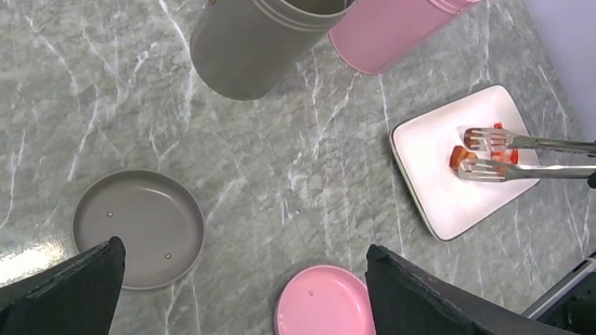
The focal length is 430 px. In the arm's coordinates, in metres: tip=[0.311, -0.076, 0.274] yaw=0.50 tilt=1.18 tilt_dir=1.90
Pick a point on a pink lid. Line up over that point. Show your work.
Pink lid: at (323, 319)
Spot straight below the gripper: (148, 286)
Offset right in the image ≈ 0.185 m
Offset up in the image ≈ -0.024 m
Image right, in the arm's axes = (cos(yaw), sin(yaw)) = (cos(0.50), sin(0.50)) = (0.878, 0.479)
Image up, in the arm's axes = (-sin(yaw), cos(yaw)) = (-0.479, 0.878)
Move = offset right × image right + offset up × image up = 0.185 × (0.878, 0.479) + (-0.024) × (-0.479, 0.878) = (0.174, 0.068) m
Target = tip + move = (0.311, -0.076) + (0.174, 0.068) = (0.485, -0.008) m
Distance to move = √(0.174² + 0.068²) = 0.187 m
Lined up before the move (within 0.02 m)? 0.187 ≥ 0.02, so no
